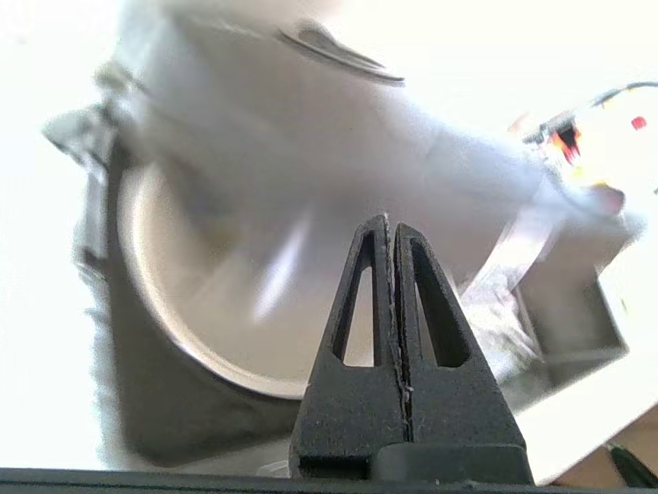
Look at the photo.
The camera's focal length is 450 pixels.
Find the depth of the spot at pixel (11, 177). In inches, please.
14.1 inches
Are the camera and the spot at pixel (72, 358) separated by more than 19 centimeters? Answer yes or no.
Yes
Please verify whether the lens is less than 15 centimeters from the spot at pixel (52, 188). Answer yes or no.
No
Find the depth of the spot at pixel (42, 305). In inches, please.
13.3 inches
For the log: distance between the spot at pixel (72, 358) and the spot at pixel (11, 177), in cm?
15.3 centimeters
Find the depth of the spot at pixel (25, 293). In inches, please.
13.3 inches
